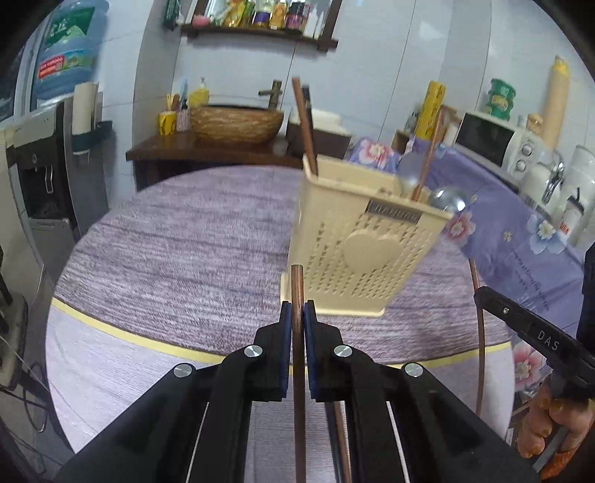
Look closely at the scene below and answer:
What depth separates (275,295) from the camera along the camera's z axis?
0.27 m

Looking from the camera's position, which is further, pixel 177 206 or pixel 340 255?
pixel 177 206

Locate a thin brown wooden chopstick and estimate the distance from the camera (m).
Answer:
(298, 290), 0.123 m

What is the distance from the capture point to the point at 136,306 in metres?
0.20

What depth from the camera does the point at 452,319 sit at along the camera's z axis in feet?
0.93

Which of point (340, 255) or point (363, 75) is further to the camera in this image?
point (363, 75)

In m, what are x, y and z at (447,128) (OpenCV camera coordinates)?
(0.778, -0.631, 0.874)

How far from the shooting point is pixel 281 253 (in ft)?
1.07

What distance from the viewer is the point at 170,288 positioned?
233 millimetres

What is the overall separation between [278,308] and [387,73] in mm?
1352

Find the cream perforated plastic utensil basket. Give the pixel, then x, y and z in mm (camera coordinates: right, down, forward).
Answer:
(357,238), at (50, -9, 188)

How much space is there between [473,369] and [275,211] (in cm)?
42.0

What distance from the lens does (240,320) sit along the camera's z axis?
0.745ft

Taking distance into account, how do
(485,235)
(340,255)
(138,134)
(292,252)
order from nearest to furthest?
(340,255), (292,252), (485,235), (138,134)

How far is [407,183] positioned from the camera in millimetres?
218

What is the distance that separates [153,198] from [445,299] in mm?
561

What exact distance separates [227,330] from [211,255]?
11.9 cm

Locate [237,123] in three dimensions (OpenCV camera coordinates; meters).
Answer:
(-0.205, -0.424, 0.664)

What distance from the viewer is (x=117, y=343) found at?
161mm
